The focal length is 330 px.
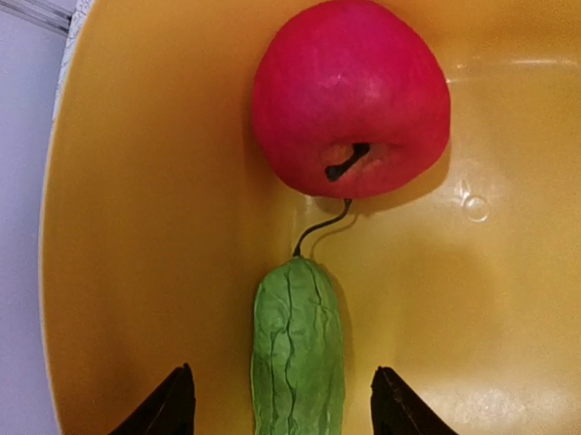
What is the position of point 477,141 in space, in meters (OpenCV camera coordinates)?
(0.082, -0.033, 0.129)

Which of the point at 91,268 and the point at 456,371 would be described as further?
the point at 456,371

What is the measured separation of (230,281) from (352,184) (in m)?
0.061

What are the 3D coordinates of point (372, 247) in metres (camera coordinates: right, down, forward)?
(0.037, 0.013, 0.147)

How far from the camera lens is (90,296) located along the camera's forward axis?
0.080 metres

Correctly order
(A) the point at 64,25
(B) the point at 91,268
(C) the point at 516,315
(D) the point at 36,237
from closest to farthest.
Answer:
(B) the point at 91,268
(C) the point at 516,315
(D) the point at 36,237
(A) the point at 64,25

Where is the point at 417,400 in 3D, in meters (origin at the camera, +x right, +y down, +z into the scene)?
(0.032, 0.046, 0.072)

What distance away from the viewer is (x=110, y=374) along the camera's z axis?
83 millimetres

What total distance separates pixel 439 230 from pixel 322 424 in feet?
0.316

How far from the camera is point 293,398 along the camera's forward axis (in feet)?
0.394

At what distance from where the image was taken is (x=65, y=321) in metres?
0.073

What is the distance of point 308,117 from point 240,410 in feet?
0.406

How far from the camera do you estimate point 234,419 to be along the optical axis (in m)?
0.127

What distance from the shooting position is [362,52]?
0.287 ft

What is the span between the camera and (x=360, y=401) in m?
0.142

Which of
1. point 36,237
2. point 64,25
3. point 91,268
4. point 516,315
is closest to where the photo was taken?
point 91,268

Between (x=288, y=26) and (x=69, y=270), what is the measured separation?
0.104 meters

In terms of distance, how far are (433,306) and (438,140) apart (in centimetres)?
7.2

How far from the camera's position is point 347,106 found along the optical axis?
0.293 feet

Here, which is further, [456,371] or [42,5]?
[42,5]

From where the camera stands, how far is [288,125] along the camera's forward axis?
0.098m

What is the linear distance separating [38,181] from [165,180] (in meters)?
0.386

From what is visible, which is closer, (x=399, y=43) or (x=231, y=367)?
(x=399, y=43)
